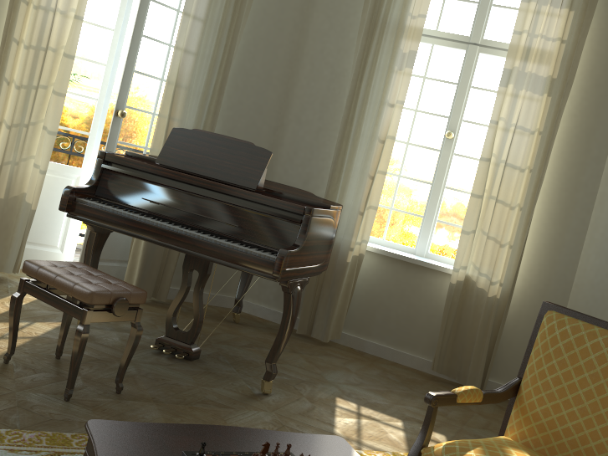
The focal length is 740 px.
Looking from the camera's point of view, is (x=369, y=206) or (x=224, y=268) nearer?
(x=369, y=206)

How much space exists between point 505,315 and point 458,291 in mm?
395

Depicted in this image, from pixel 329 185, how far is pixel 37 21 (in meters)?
2.49

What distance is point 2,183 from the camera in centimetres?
552

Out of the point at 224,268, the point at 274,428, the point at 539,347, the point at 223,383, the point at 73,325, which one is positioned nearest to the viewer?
the point at 539,347

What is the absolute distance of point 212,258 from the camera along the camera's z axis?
13.9 ft

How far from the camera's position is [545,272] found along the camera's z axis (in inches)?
222

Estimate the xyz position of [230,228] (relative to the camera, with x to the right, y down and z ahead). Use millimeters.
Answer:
(-434, 4, 4409)

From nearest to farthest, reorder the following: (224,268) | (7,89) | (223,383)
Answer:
(223,383) < (7,89) < (224,268)

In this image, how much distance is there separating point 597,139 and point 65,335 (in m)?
3.98

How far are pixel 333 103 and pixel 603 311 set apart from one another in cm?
271

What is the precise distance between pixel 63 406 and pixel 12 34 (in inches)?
120

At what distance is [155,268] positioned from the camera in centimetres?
607

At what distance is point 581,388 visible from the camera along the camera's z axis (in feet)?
8.99

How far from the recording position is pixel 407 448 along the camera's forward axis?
4.12m

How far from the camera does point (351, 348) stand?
6149mm

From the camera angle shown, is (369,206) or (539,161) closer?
(539,161)

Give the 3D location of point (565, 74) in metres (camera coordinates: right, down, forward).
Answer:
(1.96, -1.15, 5.45)

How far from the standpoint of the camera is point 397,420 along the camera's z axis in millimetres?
4569

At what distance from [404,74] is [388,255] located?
147 centimetres

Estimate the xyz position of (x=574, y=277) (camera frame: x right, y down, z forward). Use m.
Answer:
(2.05, 0.37, 5.55)

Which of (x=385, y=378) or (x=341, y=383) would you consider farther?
(x=385, y=378)

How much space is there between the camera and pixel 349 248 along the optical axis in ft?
19.3
